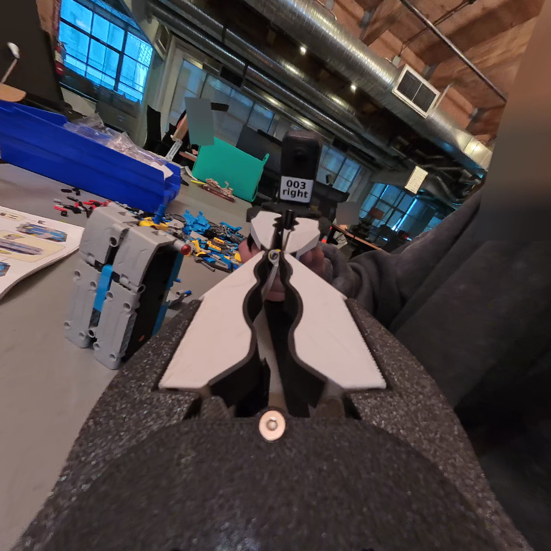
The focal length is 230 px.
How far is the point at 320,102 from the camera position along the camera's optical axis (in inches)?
185.26

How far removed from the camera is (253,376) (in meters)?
0.074

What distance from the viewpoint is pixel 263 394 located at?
0.225 meters

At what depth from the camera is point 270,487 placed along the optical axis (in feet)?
0.140

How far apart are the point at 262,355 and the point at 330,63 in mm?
4300

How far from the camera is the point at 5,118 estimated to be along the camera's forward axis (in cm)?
40.4

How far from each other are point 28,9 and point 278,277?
0.593 m

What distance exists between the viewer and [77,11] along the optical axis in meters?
4.321

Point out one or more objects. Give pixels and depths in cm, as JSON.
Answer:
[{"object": "blue bin", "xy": [83, 161], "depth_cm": 45.2}, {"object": "desk", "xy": [44, 402], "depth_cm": 14.8}]

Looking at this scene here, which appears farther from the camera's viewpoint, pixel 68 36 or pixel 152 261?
pixel 68 36

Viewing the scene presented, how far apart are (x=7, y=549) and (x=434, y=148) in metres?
6.511

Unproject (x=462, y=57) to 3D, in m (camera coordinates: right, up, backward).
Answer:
(1.991, 2.321, -2.465)

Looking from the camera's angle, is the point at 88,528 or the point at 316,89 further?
the point at 316,89

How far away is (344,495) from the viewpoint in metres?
0.042

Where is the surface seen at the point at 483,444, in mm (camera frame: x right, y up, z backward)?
(187, -152, -207)

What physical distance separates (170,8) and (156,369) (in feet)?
22.648

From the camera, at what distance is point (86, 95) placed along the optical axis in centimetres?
426.6

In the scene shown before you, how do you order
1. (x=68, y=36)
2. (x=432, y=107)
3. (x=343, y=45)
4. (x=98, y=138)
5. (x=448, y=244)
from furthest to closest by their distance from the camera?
1. (x=68, y=36)
2. (x=432, y=107)
3. (x=343, y=45)
4. (x=98, y=138)
5. (x=448, y=244)
